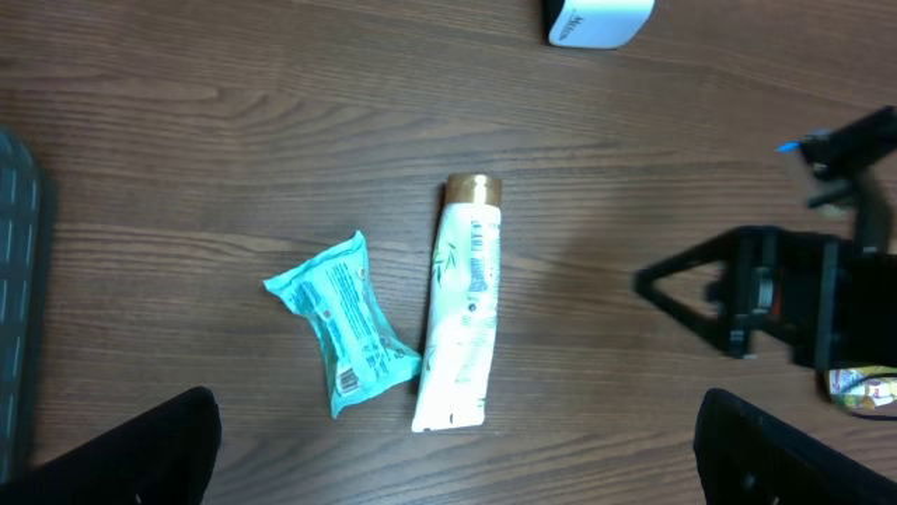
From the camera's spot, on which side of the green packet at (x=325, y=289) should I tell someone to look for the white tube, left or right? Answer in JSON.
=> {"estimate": "right"}
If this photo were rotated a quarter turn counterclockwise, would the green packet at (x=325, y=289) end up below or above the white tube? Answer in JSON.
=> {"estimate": "below"}
